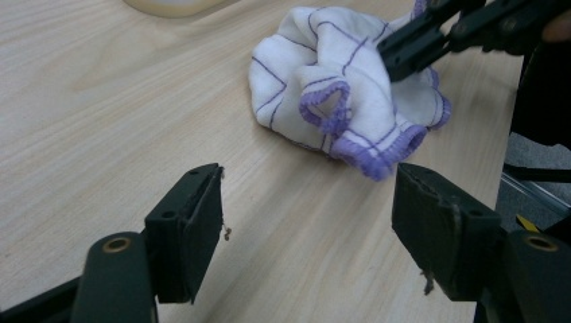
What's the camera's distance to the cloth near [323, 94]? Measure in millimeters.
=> 144 millimeters
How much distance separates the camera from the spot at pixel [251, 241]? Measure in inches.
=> 5.5 inches
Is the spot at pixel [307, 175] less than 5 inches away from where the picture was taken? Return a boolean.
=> false
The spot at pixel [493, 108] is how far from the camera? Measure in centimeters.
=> 26.7 centimeters
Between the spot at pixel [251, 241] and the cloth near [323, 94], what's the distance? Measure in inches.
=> 3.1 inches
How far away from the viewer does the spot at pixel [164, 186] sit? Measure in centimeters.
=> 14.3 centimeters
